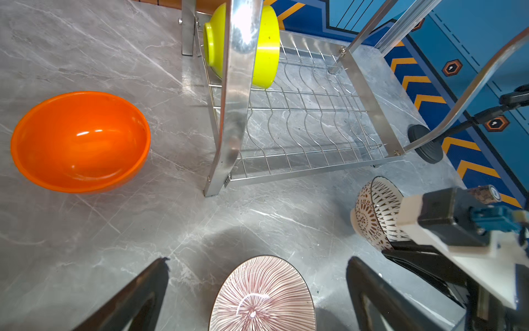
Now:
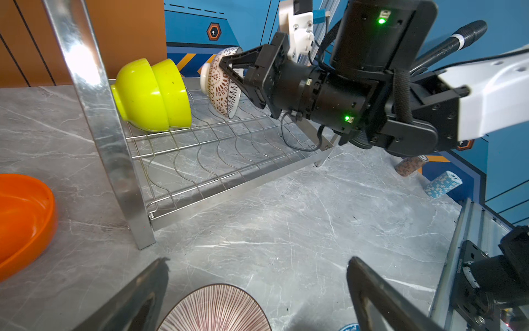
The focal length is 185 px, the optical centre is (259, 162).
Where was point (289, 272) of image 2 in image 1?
[326, 261]
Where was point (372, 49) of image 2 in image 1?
moved
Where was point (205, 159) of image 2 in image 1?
[269, 125]
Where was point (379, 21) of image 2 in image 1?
out of view
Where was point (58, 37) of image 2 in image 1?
out of view
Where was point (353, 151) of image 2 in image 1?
[415, 161]
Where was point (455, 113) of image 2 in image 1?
moved
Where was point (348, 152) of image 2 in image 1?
[410, 160]
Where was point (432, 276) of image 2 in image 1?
[455, 312]
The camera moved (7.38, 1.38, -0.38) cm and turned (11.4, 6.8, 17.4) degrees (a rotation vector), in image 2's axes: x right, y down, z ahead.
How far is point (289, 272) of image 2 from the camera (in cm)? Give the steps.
In image 1: (326, 261)
Lens distortion: small, but non-square pixels can throw off triangulation
Depth by eye ≈ 27.5 cm
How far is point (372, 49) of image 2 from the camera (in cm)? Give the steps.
In image 1: it moved, so can't triangulate
Depth by eye ≈ 16.5 cm
